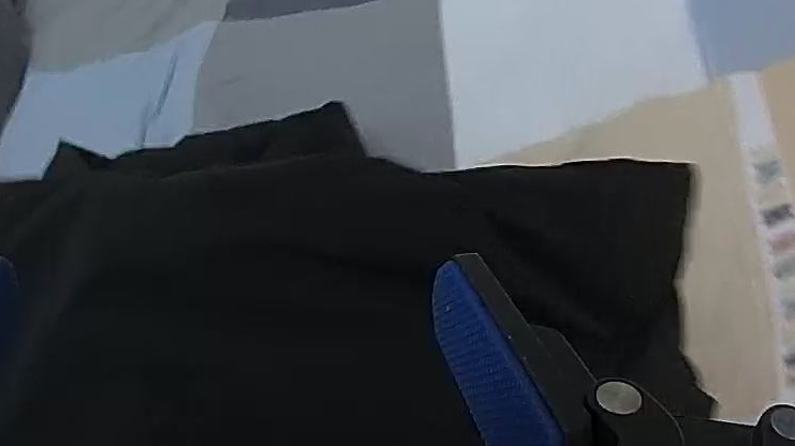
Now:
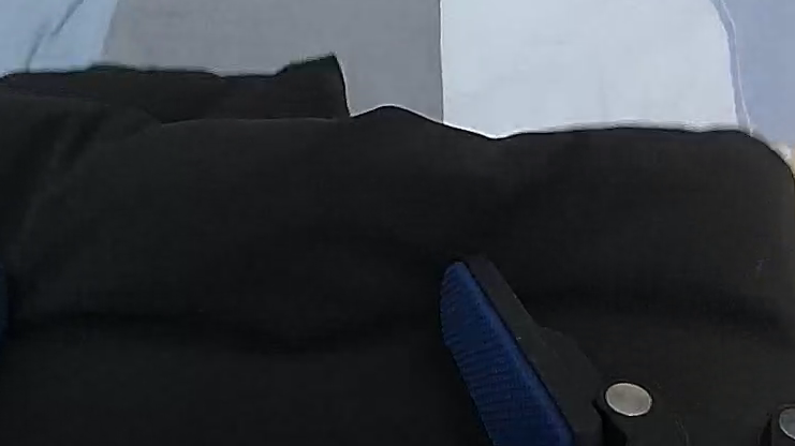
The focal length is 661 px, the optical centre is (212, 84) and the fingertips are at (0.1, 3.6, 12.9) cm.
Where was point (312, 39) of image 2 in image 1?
[346, 79]
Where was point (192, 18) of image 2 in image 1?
[255, 79]
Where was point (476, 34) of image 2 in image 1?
[476, 43]
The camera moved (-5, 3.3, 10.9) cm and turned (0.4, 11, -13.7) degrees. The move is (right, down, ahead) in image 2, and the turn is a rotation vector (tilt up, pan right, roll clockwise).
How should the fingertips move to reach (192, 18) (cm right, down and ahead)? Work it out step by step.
Same point in image 1: (255, 79)
Lens distortion: small
Without the rotation = (255, 79) rotated by (-0.4, -11, 13.7) degrees = (128, 79)
Parallax in x = 128 - 192 = -64 px
Pixels from centre = 128 - 212 = -84 px
Depth = (focal length × move right - pixels from centre × move ahead) / parallax = (661 × (-5) - (-84) × 10.9) / (-64) = (-3305 - (-915.6)) / (-64) = -2389.4 / (-64) = 37.3 cm
Right of the camera = (x - centre x) × depth / focal length = (192 - 212) × 37.3 / 661 = -1.1 cm
Down from the camera = (y - centre y) × depth / focal length = (18 - 84) × 37.3 / 661 = -3.7 cm
From the fingertips = (right, down, depth) - fingertips = (-1.1, -3.7, 37.3) - (0.1, 3.6, 12.9) = (-1.2, -7.3, 24.4) cm
Between the fingers? no
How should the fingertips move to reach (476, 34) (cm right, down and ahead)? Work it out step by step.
Same point in image 1: (476, 43)
Lens distortion: small
Without the rotation = (476, 43) rotated by (-0.4, -11, 13.7) degrees = (340, 95)
Parallax in x = 340 - 476 = -136 px
Pixels from centre = 340 - 212 = 128 px
Depth = (focal length × move right - pixels from centre × move ahead) / parallax = (661 × (-5) - 128 × 10.9) / (-136) = (-3305 - 1395.2) / (-136) = -4700.2 / (-136) = 34.6 cm
Right of the camera ≈ 14.7 cm
Down from the camera ≈ -2.7 cm
From the fingertips = (right, down, depth) - fingertips = (14.7, -2.7, 34.6) - (0.1, 3.6, 12.9) = (14.6, -6.3, 21.7) cm
Between the fingers? no
